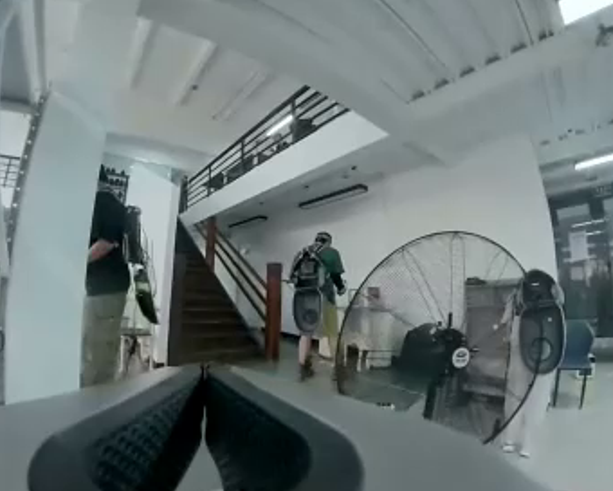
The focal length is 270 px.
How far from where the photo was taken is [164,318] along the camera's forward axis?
8.624 ft

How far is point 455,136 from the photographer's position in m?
3.044

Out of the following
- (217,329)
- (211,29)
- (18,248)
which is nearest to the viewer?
(18,248)

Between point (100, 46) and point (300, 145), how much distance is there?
122.81 inches

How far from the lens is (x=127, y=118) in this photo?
5.740 m

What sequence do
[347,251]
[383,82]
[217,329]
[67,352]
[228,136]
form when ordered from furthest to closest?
[228,136] → [347,251] → [217,329] → [383,82] → [67,352]

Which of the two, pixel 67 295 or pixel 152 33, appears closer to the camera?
pixel 67 295

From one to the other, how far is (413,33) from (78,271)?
244.6cm

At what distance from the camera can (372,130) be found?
2793mm

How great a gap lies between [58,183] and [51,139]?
0.488 feet

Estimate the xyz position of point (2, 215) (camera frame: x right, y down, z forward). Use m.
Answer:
(-0.779, -0.066, 0.411)

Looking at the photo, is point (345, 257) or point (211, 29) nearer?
point (211, 29)

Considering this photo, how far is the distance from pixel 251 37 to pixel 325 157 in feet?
6.597

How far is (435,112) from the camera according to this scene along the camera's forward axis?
236.6cm

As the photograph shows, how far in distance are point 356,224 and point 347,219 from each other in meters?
0.210

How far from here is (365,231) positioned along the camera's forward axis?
172.48 inches

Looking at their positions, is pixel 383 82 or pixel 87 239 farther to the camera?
pixel 383 82

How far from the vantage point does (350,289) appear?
444.4 cm

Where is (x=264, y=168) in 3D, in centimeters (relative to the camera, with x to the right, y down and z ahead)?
(-63.7, -122.7, 421.9)

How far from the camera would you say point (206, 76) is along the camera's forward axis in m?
6.044

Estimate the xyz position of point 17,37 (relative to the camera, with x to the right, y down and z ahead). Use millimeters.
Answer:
(-714, -574, 316)

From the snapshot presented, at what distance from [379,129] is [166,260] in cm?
266.3

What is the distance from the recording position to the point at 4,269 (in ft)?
1.415
